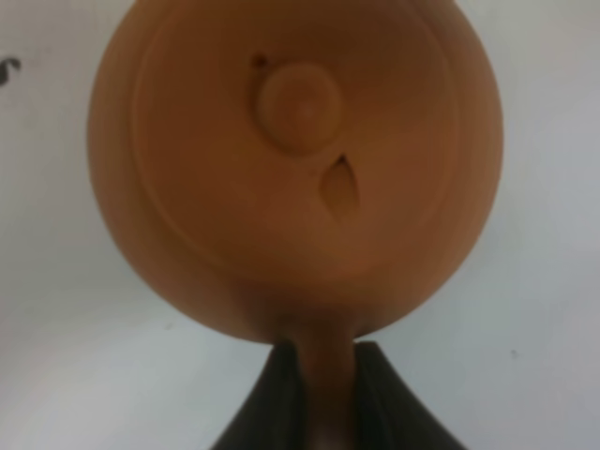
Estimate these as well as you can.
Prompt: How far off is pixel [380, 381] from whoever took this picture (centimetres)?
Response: 9.7 centimetres.

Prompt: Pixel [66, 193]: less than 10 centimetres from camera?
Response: No.

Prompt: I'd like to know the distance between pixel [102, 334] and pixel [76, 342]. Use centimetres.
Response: 1.1 centimetres.

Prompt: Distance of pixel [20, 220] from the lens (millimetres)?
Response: 177 millimetres.

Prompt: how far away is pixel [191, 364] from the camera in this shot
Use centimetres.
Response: 28.0 centimetres.

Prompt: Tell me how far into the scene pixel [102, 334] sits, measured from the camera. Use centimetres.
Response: 23.2 centimetres.

